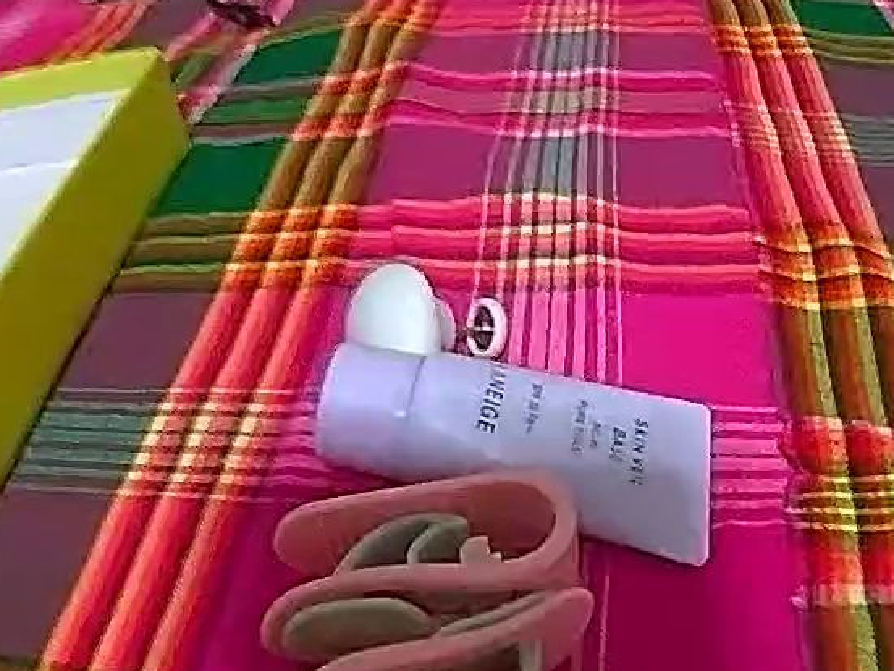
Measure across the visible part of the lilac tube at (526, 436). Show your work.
True span ≈ 6.9 cm
Edge pixels: (325, 379), (709, 489)
Span in the image = √((709 - 325)² + (489 - 379)²) = 399 px
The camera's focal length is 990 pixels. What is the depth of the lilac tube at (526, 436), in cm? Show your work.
Depth = focal length × true span / span in the image = 990 × 6.9 / 399 = 17.1 cm
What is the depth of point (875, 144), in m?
0.24
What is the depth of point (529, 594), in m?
0.14
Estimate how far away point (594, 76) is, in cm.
28.3
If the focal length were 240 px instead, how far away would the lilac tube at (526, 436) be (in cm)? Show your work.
Depth = focal length × true span / span in the image = 240 × 6.9 / 399 = 4.2 cm
